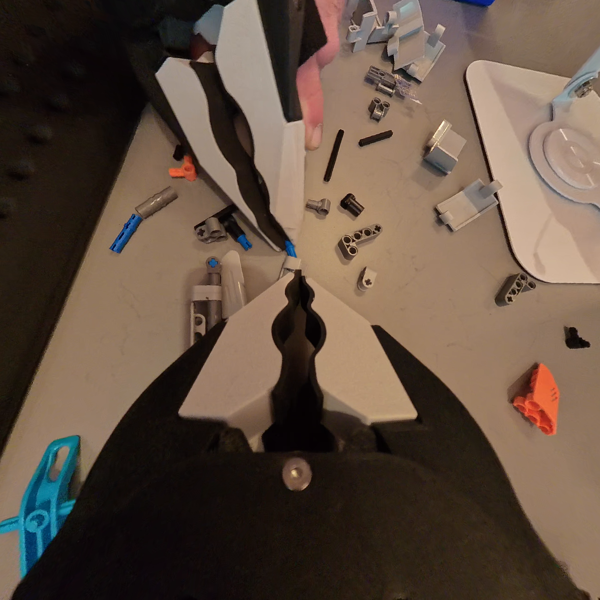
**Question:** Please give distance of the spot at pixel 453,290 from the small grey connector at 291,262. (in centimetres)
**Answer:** around 11.7 cm

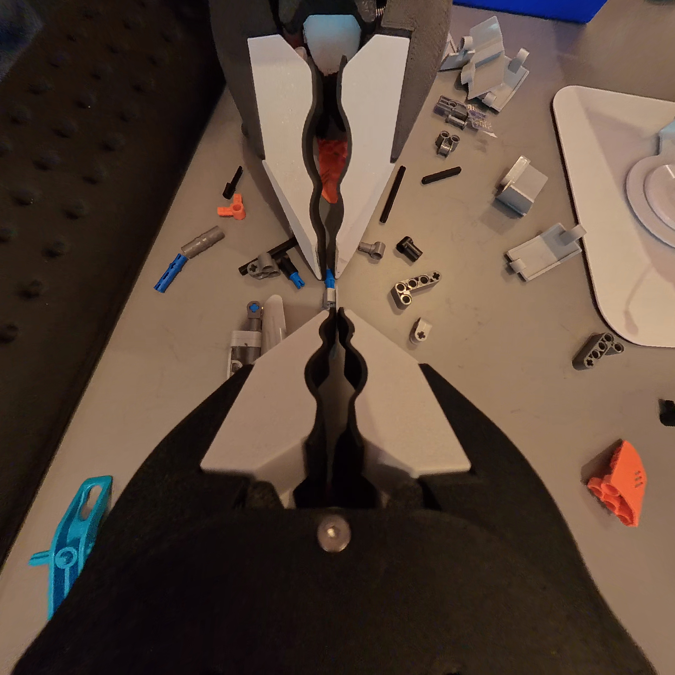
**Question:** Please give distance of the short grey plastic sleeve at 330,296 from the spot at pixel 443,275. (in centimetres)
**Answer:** around 7.7 cm

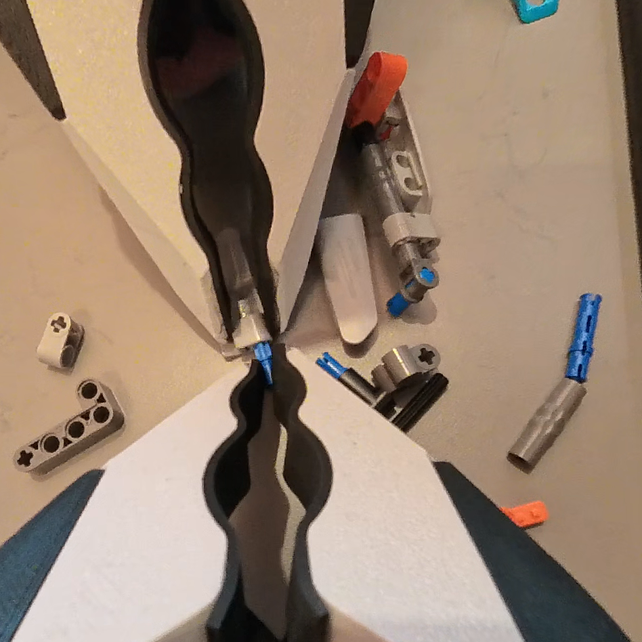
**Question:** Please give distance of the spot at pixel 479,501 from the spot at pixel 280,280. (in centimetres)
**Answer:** around 7.5 cm

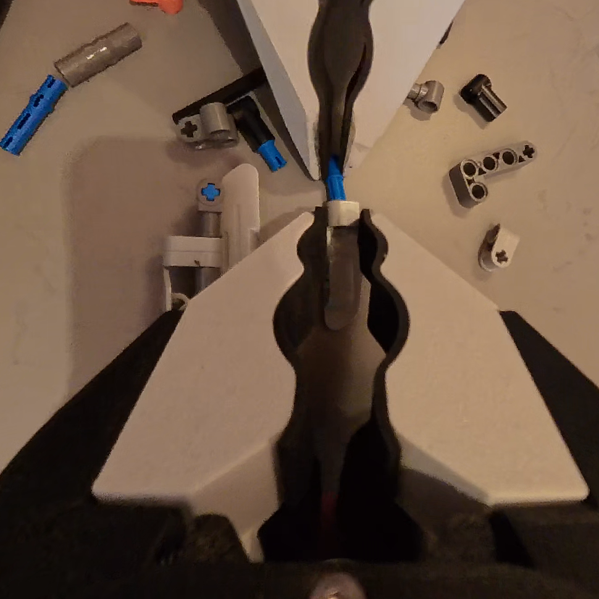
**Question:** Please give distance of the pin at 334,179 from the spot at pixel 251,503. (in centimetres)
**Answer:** around 10.2 cm

